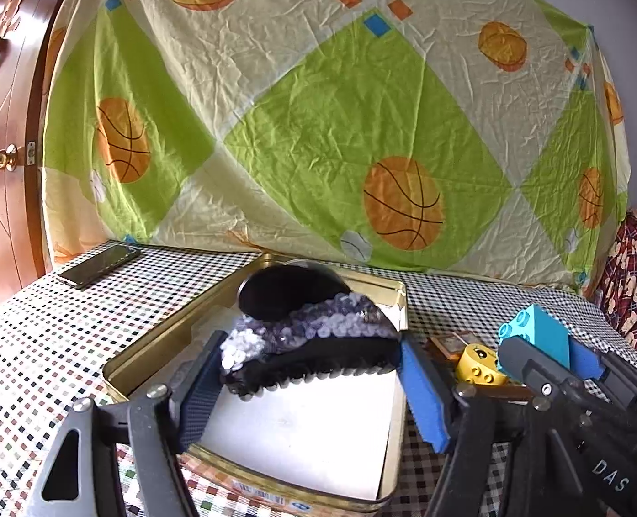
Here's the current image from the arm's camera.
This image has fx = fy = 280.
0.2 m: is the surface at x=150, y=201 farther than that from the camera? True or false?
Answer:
True.
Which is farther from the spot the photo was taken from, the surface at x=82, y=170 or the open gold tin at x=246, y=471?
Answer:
The surface at x=82, y=170.
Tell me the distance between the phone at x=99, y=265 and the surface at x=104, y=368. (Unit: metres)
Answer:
~0.311 m.
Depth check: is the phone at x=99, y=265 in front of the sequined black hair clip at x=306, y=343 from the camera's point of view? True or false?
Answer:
False.
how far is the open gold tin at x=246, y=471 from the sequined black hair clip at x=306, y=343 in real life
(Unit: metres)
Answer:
~0.076 m.
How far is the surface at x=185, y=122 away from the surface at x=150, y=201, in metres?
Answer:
~0.152 m.
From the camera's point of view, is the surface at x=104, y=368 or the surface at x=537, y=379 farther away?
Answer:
The surface at x=104, y=368.
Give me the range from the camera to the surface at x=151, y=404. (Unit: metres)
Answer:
~0.063 m.
